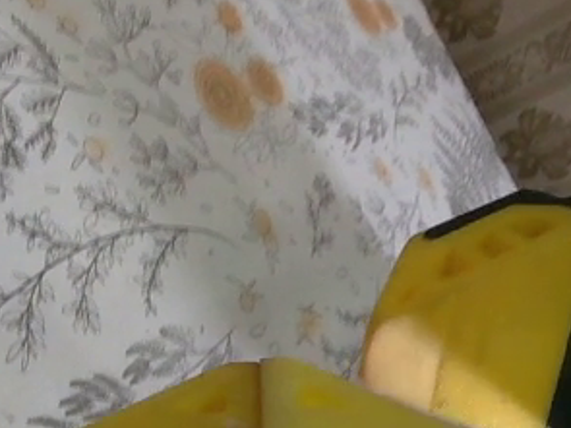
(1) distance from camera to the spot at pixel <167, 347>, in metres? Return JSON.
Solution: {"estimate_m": 0.272}
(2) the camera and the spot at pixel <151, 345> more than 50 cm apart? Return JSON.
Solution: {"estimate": false}
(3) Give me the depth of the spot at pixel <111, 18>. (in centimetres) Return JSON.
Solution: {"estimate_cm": 31.4}
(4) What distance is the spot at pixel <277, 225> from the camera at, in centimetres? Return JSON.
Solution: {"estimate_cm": 35.3}
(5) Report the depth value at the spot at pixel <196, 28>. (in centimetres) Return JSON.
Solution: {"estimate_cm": 36.2}
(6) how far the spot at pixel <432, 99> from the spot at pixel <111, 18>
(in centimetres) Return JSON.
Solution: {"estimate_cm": 32.2}
